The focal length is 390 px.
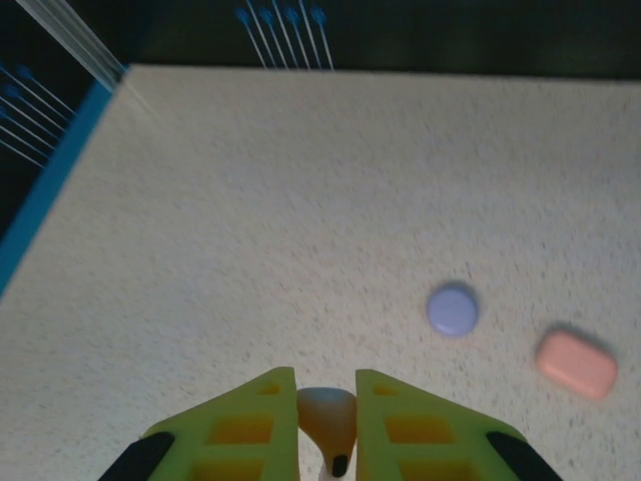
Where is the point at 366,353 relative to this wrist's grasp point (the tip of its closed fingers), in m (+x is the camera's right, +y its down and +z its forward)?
(0.044, 0.077, 0.309)

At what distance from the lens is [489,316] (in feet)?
1.270

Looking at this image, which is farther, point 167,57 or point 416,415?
point 167,57

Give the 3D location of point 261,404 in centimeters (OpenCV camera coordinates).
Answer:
(-1.1, 3.0, 7.3)

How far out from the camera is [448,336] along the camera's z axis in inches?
15.31

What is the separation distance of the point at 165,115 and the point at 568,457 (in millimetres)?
660

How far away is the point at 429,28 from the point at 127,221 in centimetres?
46.8

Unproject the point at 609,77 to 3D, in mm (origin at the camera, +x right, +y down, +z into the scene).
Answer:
(333, -193, 450)

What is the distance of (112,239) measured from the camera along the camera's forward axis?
54.3cm

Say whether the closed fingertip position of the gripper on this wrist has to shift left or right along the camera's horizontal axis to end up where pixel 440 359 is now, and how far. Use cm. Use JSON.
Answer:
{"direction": "right", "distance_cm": 11.4}

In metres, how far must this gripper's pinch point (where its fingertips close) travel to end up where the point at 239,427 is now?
0.026

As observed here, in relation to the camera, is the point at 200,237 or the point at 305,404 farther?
the point at 200,237

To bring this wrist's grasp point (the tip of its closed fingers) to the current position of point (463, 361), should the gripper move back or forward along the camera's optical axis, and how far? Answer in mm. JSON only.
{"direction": "forward", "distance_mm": 284}

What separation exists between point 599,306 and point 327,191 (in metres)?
0.309

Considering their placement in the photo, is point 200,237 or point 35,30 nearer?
point 200,237

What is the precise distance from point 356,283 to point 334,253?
4.5 centimetres

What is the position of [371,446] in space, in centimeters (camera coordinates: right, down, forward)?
(0.8, 3.1, 6.0)

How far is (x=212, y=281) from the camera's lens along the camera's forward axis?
479 millimetres

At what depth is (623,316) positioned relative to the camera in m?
0.358

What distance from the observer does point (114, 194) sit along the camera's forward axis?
57.6cm

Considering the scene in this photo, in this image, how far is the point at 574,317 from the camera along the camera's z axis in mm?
368

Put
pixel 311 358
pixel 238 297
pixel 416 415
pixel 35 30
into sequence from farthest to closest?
pixel 35 30 > pixel 238 297 > pixel 311 358 > pixel 416 415

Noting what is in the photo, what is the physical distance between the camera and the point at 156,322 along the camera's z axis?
18.74 inches

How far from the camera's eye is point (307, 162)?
0.512 metres

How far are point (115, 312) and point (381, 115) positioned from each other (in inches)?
16.74

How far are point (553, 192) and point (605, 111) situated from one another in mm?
121

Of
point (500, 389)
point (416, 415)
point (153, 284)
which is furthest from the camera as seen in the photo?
point (153, 284)
